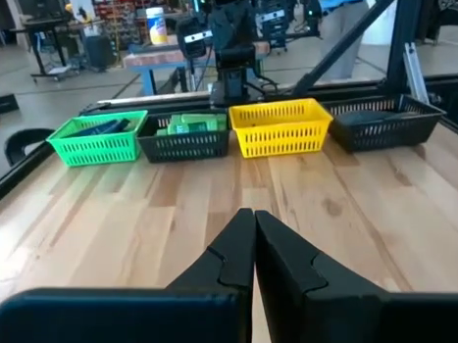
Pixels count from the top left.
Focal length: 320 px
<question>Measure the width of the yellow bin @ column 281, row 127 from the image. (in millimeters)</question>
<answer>144</answer>
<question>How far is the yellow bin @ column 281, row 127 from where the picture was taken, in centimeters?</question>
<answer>48.3</answer>
